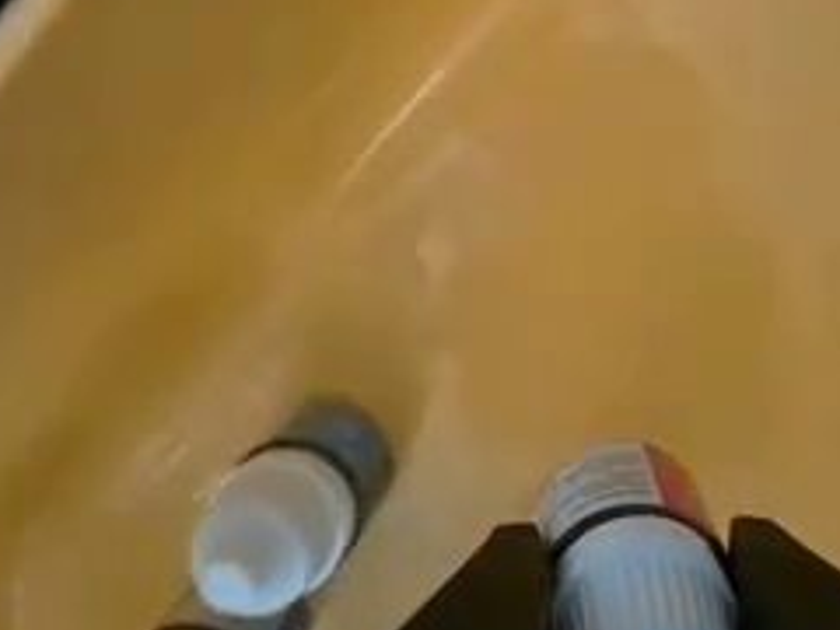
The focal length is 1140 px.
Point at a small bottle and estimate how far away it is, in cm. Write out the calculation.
Position in the image: (299, 491)
Edge pixels: (240, 462), (337, 559)
Size in pixels = sqrt((337 - 240)^2 + (559 - 462)^2) = 137 px
Real size: about 1.7 cm
Distance = focal length * real size / size in pixels = 1140 * 1.7 / 137 = 14.1 cm
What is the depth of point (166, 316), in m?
0.16
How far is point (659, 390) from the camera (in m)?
0.17
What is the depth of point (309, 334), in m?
0.17
